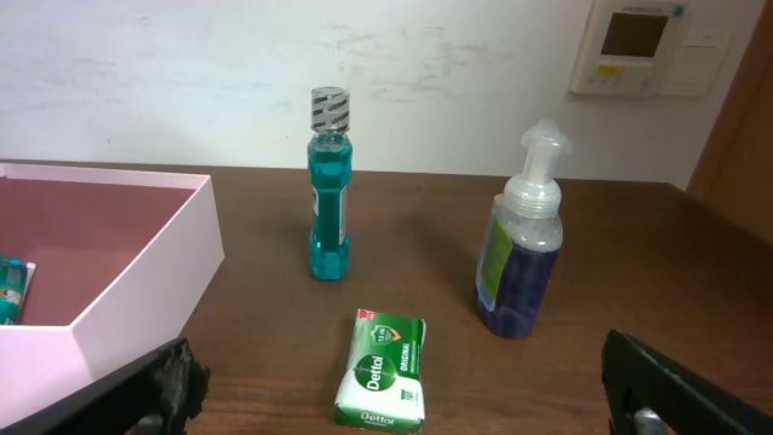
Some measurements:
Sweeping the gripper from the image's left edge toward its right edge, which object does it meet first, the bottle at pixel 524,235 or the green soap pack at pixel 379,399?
the green soap pack

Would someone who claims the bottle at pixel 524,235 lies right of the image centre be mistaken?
no

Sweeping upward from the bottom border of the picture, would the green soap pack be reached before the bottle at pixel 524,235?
yes

